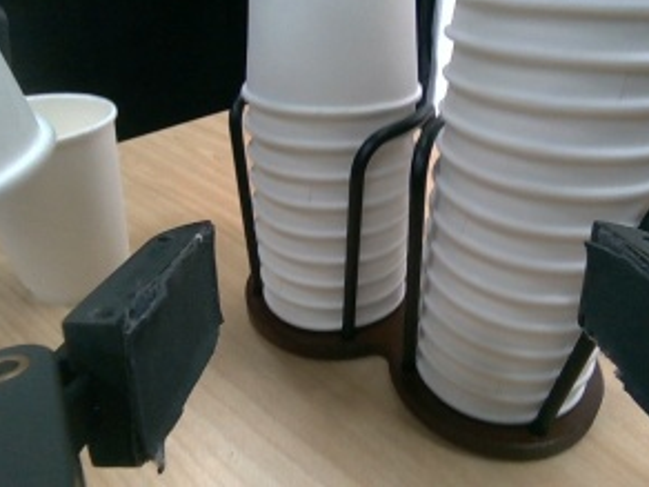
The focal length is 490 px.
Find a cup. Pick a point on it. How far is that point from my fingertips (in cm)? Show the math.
Where the fingertips would meet: pixel (394, 247), depth ≈ 11.2 cm
Cup: pixel (54, 219), depth ≈ 26.4 cm
Ahead = object depth - fingertip depth = 26.4 - 11.2 = 15.2 cm
Right of the fingertips ≈ -17.5 cm
Down from the fingertips ≈ -0.7 cm
Straight-line distance = √(ahead² + right² + down²) = √(15.2² + (-17.5)² + (-0.7)²) = 23.2 cm
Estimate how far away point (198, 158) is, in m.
0.48
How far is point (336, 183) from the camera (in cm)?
21.7
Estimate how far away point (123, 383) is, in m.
0.06
